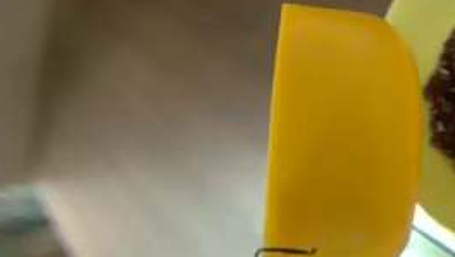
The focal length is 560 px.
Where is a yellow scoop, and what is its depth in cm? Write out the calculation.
Position in the image: (347, 107)
Endpoints: (269, 143), (419, 151)
Span in the image = sqrt((419 - 269)^2 + (151 - 143)^2) = 150 px
Physical span: about 3.0 cm
Depth = focal length * physical span / span in the image = 560 * 3.0 / 150 = 11.2 cm
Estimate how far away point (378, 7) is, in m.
0.357
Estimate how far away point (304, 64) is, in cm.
11.2
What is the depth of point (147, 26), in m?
0.612
